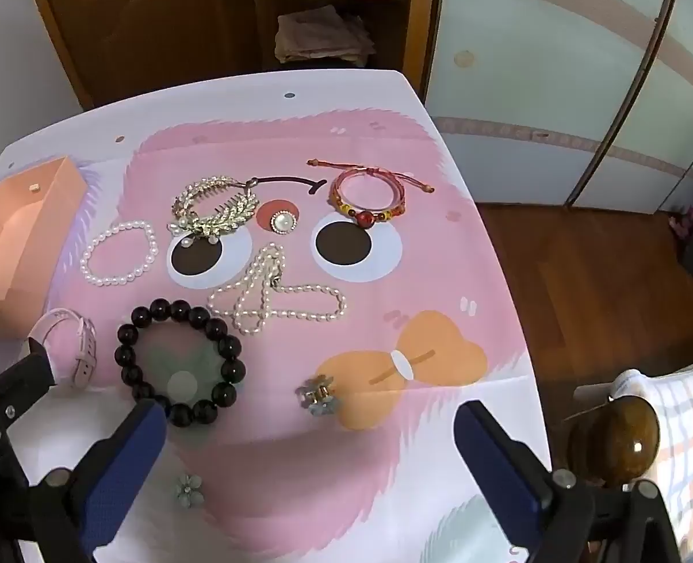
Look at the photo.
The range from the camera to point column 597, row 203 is 124.7 centimeters.
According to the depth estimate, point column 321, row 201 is 28.4 centimeters from the camera.
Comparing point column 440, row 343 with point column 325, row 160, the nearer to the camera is point column 440, row 343.
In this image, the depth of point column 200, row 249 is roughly 25.2 centimeters.
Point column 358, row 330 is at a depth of 22.5 centimeters.
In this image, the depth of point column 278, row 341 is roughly 21.7 centimeters.
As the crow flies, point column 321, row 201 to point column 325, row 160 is 5.4 centimeters.
